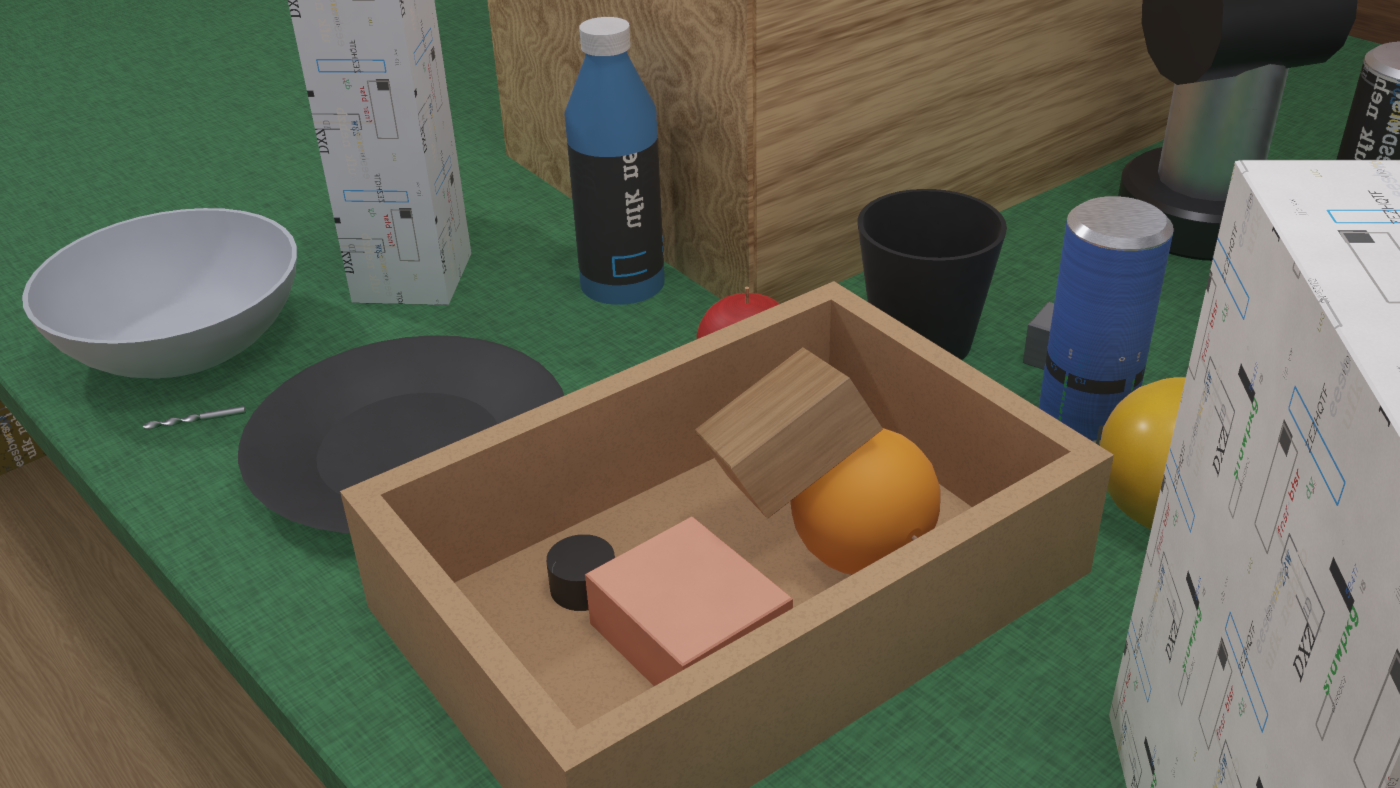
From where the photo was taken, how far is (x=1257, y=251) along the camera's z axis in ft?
1.361

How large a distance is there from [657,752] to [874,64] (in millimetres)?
476

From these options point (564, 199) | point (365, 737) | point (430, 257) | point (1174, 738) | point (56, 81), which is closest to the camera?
point (1174, 738)

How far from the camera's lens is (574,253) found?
0.942 metres

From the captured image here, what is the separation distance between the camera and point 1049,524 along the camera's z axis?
0.620 metres

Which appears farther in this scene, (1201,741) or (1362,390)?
(1201,741)

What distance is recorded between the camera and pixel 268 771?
1356 millimetres

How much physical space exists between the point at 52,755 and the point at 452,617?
41.04 inches

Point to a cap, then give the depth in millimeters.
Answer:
(574, 568), 648 millimeters

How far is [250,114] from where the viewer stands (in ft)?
3.777

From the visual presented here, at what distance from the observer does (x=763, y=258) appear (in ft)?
2.771

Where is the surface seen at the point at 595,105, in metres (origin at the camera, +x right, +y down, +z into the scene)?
(-0.063, -0.175, 0.810)

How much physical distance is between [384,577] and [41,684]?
1052mm

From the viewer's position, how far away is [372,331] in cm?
86.7

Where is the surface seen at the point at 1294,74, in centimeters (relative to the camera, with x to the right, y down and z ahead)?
(51.5, -27.7, 115.9)

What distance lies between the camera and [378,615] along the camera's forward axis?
2.134ft

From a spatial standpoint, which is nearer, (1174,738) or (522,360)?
(1174,738)

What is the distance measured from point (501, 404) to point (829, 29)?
0.962 feet

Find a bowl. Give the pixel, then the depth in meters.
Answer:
(164, 291), 0.892 meters
